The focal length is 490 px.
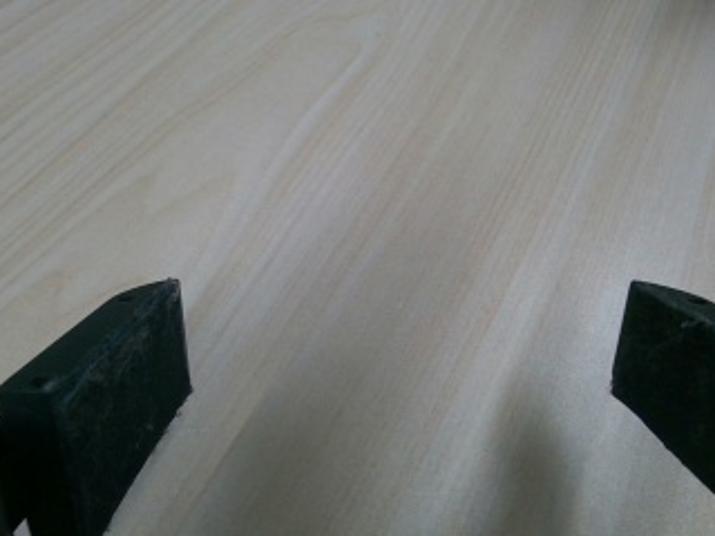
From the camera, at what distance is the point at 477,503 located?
10.6cm

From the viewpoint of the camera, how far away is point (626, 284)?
133mm

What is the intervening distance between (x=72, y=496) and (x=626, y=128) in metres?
0.18

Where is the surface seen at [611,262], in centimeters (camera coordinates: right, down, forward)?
(7.2, -0.2, 13.7)

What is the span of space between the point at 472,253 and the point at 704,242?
68mm

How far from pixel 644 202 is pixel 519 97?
0.06 metres

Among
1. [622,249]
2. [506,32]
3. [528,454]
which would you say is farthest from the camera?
[506,32]

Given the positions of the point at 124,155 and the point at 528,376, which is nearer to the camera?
the point at 528,376

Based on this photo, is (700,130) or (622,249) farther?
(700,130)

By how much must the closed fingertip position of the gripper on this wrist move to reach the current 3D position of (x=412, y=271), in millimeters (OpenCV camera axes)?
(6, -7, 22)

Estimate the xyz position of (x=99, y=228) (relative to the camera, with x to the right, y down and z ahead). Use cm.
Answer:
(-7.6, -1.1, 14.2)

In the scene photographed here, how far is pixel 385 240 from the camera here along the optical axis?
14.0 centimetres

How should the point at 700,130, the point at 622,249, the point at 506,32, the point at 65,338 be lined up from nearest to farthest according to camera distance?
1. the point at 65,338
2. the point at 622,249
3. the point at 700,130
4. the point at 506,32

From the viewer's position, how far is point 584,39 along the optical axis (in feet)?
0.61

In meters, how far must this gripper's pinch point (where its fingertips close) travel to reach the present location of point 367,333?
0.02

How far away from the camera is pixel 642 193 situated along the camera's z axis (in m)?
0.15

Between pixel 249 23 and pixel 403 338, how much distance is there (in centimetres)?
14.1

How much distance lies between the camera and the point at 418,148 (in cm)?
15.8

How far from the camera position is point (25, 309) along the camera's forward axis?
12.9cm

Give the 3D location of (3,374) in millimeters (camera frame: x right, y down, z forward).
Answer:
(-89, 27, 120)

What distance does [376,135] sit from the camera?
16.1cm

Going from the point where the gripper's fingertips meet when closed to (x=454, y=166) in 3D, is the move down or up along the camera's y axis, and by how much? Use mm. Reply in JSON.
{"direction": "up", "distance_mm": 40}

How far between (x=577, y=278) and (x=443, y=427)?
57 millimetres

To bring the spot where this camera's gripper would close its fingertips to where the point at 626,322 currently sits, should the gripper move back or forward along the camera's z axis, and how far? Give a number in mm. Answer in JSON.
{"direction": "back", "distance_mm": 24}

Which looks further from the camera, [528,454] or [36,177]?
[36,177]

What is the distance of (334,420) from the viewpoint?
0.12 m
